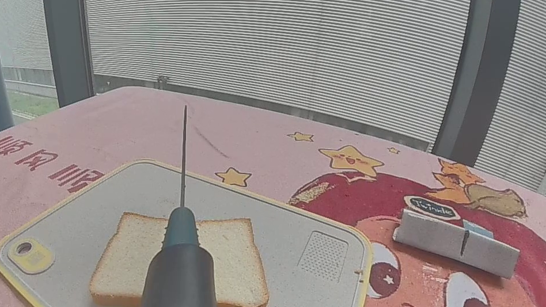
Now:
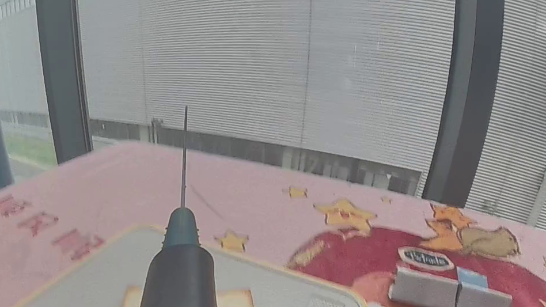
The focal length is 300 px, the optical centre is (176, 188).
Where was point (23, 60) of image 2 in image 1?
[27, 15]
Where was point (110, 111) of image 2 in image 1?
[115, 67]
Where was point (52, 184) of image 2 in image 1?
[52, 125]
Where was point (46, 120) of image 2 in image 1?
[50, 77]
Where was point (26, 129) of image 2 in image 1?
[30, 87]
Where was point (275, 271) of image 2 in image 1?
[276, 205]
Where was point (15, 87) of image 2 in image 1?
[18, 44]
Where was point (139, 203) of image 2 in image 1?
[140, 143]
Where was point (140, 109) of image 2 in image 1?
[146, 65]
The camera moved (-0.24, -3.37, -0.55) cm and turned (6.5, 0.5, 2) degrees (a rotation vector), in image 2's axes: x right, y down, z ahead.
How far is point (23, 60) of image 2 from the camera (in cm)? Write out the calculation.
Same point in image 1: (27, 15)
Lens distortion: too large to triangulate
Depth ≈ 158.2 cm
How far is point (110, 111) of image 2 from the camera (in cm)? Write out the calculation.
Same point in image 1: (115, 67)
Lens distortion: too large to triangulate
Depth ≈ 134.8 cm
